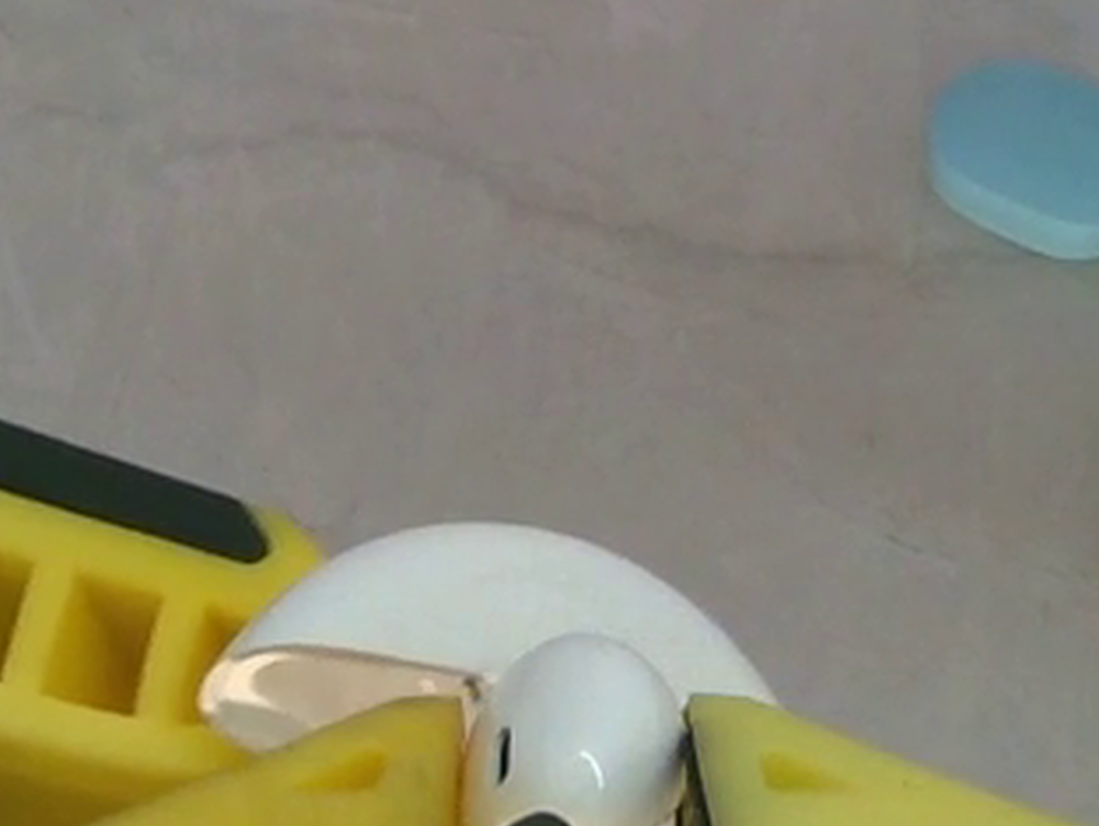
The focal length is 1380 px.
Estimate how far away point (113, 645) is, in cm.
11.5
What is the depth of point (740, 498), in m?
0.336
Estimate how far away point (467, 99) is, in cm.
40.4
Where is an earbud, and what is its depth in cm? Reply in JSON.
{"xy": [579, 729], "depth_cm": 8.3}
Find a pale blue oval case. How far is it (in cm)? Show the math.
Position in the image: (1051, 162)
Endpoints: (1005, 235), (1083, 79)
Span in the image = sqrt((1083 - 1005)**2 + (235 - 79)**2) = 174 px
Real span ~ 4.4 cm
Distance = focal length * real span / span in the image = 1380 * 4.4 / 174 = 34.9 cm
